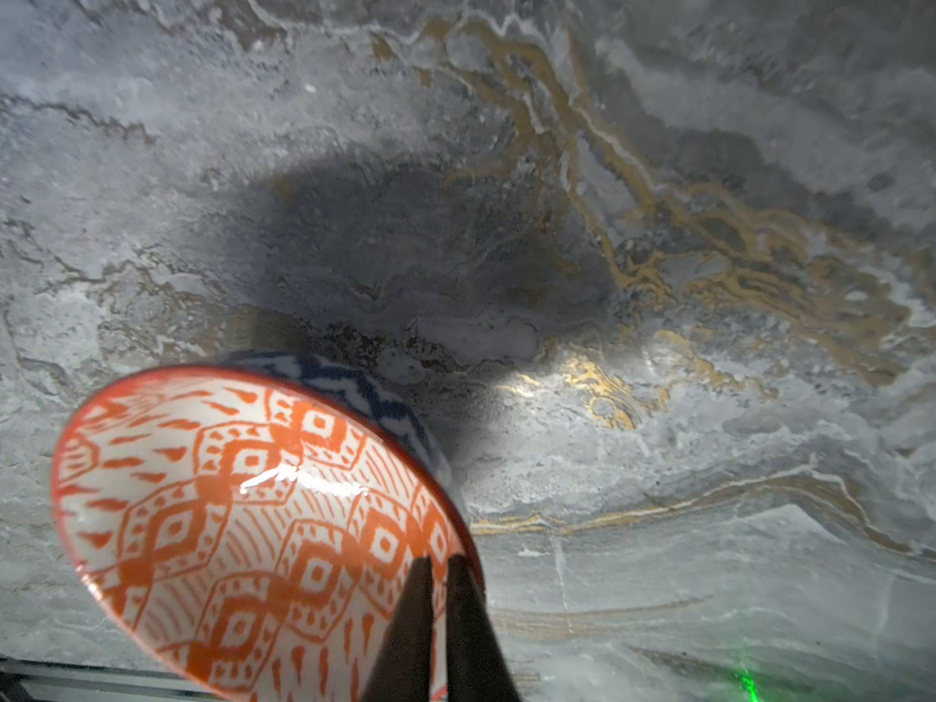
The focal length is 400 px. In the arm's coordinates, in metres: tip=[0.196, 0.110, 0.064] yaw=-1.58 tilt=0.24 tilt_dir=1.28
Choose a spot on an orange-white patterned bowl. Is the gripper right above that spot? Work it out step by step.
Orange-white patterned bowl: pixel (246, 511)
Where the gripper would land: (471, 435)
Offset right in the image ≈ -0.077 m
Offset up in the image ≈ -0.024 m
Image right, in the arm's axes = (cos(yaw), sin(yaw)) = (cos(-1.58), sin(-1.58)) = (-0.009, -1.000)
Image up, in the arm's axes = (-sin(yaw), cos(yaw)) = (1.000, -0.009)
Move = offset right × image right + offset up × image up = -0.077 × (-0.009, -1.000) + (-0.024) × (1.000, -0.009) = (-0.023, 0.077) m
Goal = tip + move = (0.196, 0.110) + (-0.023, 0.077) = (0.173, 0.187) m
Length of the move = √((-0.023)² + 0.077²) = 0.080 m
Lined up (within 0.02 m)? 0.080 ≥ 0.02, so no
